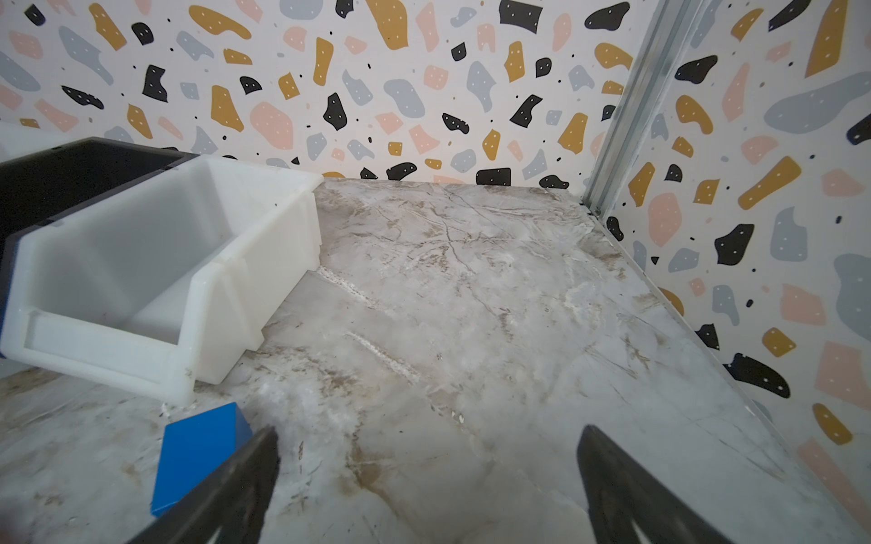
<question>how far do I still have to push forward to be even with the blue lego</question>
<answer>4.0 cm</answer>
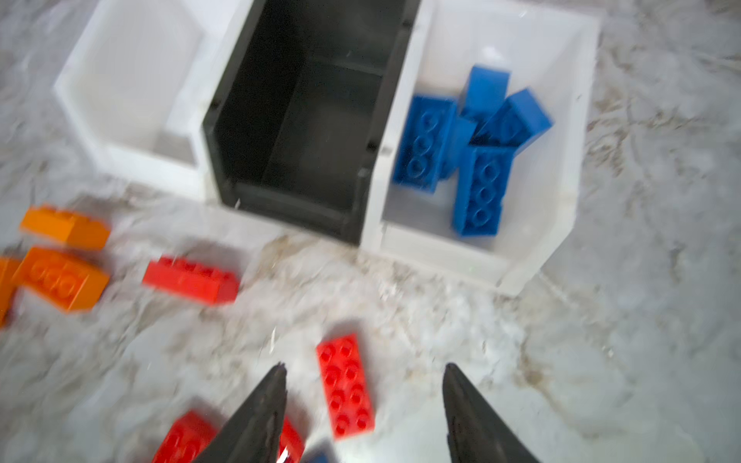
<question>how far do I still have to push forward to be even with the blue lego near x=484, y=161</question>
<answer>14.3 cm</answer>
